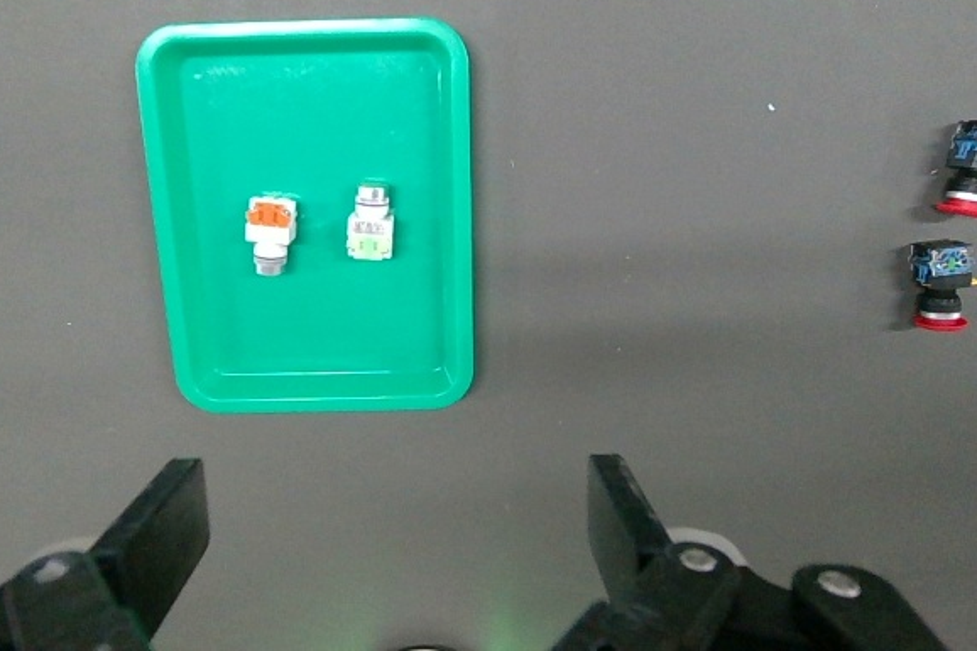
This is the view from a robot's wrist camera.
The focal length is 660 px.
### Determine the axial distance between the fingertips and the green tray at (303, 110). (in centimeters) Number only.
39.9

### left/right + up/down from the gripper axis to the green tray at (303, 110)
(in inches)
left: 4.2, up: 5.8

